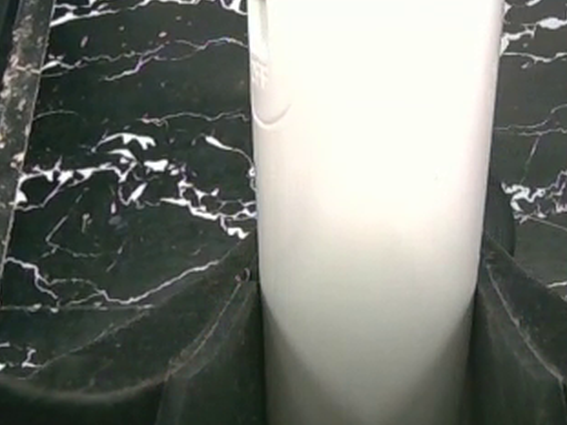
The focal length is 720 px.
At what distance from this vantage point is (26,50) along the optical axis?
1.667 ft

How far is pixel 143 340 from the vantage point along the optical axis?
0.292 feet

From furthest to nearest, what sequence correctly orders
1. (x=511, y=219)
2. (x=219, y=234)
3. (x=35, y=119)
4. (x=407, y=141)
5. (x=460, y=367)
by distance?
1. (x=35, y=119)
2. (x=219, y=234)
3. (x=511, y=219)
4. (x=460, y=367)
5. (x=407, y=141)

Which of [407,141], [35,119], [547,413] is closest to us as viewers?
[547,413]

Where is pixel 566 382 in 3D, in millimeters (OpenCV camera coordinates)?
(27, 16, 66)

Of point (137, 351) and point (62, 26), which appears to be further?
point (62, 26)

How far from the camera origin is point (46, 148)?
46.9cm

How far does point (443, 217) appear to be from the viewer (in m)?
0.09

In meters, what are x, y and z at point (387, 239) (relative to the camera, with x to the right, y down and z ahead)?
(0.013, 0.003, 0.091)

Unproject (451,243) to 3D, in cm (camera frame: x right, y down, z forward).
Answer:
(2.3, 0.4, 9.5)

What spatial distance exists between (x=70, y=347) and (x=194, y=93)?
165mm

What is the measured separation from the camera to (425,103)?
84 mm

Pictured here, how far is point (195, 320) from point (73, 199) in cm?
37.7

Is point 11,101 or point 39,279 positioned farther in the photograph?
point 11,101

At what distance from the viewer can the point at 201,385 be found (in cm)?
7.3

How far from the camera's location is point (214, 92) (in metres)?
0.46

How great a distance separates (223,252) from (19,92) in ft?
0.62

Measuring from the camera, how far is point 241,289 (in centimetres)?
10.5

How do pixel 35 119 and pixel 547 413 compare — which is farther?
pixel 35 119

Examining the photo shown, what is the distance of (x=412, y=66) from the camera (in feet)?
0.27

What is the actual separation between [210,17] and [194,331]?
1.351 ft

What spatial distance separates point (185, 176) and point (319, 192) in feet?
1.18

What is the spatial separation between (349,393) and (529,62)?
14.40 inches
